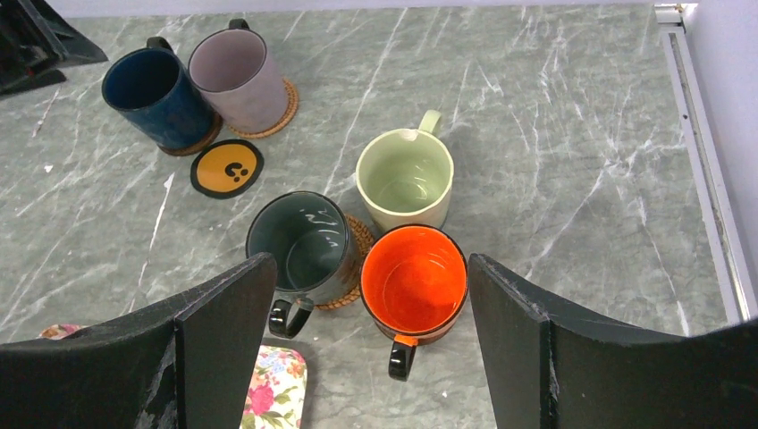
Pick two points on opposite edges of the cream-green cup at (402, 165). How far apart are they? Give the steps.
Physical size ≈ 9.2 cm
Edge pixels: (393, 130), (418, 223)
Size in the image = √((418 − 393)² + (223 − 130)²) = 96 px
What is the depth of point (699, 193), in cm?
41.1
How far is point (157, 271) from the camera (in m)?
0.43
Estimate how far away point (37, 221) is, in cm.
47.5
